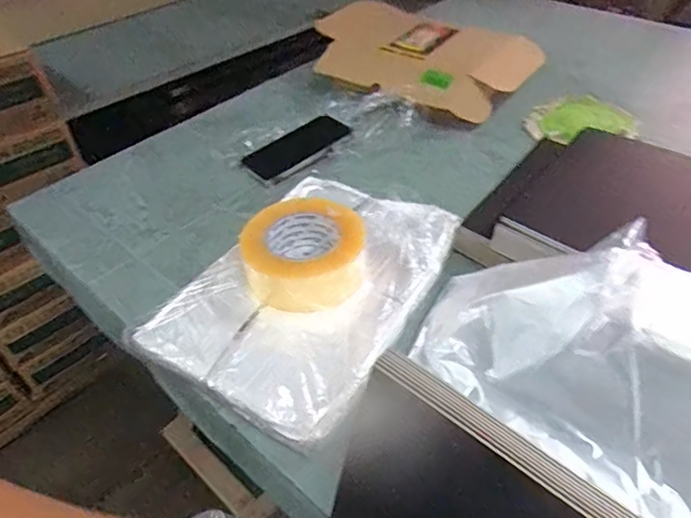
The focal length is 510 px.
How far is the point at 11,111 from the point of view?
1.066 metres

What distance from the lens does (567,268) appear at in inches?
17.00

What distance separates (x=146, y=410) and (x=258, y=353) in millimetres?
1197

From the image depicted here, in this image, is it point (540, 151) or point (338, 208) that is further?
point (540, 151)

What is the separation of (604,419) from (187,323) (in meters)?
0.395

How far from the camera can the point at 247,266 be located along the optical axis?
0.565m

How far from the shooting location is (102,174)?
81.3 centimetres

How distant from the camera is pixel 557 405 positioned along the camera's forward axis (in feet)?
1.434

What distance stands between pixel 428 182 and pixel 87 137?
3.556 ft

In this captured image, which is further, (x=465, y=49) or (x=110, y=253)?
(x=465, y=49)

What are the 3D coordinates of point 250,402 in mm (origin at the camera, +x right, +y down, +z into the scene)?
(-85, 130, 459)

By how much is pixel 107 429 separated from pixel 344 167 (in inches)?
45.89

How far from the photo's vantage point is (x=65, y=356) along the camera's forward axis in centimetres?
136.9

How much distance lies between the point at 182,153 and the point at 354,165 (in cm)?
27.9

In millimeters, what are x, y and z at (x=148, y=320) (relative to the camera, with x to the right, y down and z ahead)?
(-206, 64, 531)

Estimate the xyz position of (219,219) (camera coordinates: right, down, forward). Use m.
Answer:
(-0.170, -0.054, 0.689)

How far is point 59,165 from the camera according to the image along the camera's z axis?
1.220 m

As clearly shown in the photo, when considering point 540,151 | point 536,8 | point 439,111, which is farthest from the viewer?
point 536,8

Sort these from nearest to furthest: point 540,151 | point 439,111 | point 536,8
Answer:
point 540,151
point 439,111
point 536,8

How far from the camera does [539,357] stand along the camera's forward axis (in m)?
0.438

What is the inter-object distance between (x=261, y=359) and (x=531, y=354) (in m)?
0.246

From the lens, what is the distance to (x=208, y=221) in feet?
2.255

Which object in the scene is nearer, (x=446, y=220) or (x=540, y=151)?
(x=446, y=220)
